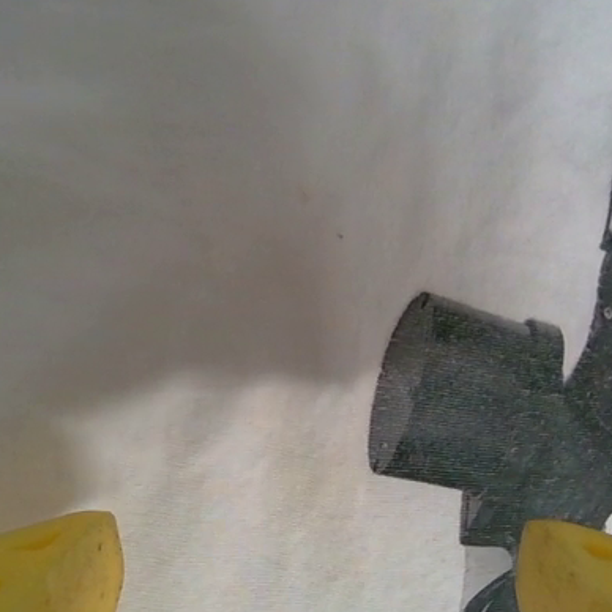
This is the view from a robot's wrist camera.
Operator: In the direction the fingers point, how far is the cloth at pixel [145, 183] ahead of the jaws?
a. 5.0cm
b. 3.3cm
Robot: b.
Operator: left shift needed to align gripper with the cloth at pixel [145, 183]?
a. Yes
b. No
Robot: a.
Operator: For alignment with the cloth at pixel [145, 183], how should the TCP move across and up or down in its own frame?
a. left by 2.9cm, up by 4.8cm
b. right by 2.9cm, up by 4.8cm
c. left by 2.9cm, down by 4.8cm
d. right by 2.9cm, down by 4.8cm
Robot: a.
